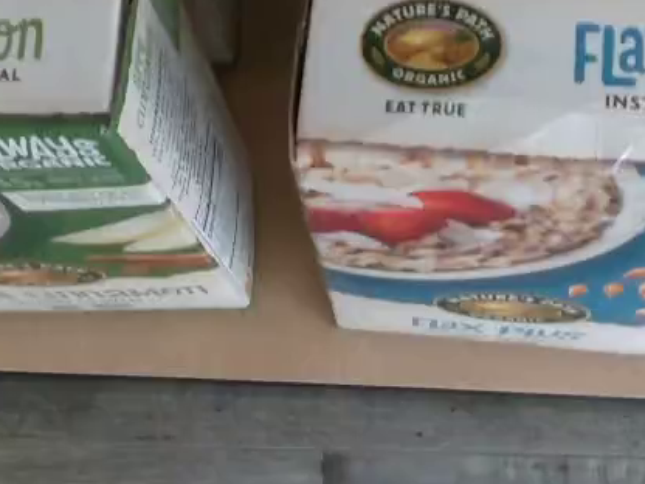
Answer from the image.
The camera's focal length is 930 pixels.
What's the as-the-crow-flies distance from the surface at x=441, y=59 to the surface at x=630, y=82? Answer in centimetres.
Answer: approx. 3.8 cm
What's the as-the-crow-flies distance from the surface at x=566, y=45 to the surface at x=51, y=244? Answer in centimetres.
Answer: approx. 15.9 cm
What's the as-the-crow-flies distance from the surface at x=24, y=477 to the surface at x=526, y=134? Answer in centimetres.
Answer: approx. 35.9 cm
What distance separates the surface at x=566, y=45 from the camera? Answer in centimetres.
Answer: approx. 19.3 cm
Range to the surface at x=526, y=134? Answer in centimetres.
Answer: approx. 18.9 cm
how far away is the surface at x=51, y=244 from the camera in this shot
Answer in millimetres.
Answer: approx. 276 mm
